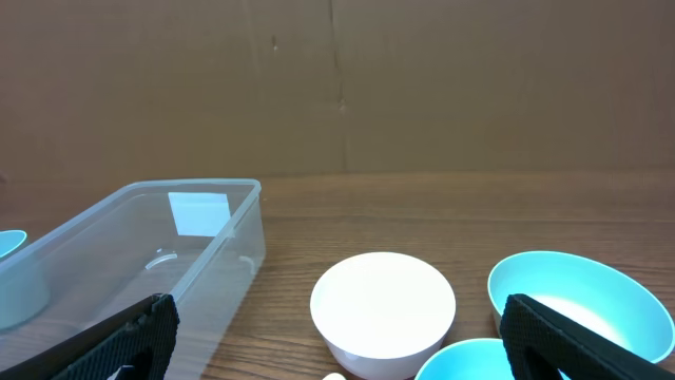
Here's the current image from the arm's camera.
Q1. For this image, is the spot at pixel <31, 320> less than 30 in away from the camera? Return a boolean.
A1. true

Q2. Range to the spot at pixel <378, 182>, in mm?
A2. approximately 598 mm

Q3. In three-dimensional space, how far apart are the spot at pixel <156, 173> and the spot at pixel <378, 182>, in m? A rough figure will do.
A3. approximately 0.46 m

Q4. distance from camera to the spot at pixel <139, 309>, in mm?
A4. approximately 81 mm

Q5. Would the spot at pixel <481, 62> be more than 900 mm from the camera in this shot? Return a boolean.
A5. false

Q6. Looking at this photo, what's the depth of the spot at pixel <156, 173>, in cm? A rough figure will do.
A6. approximately 71 cm

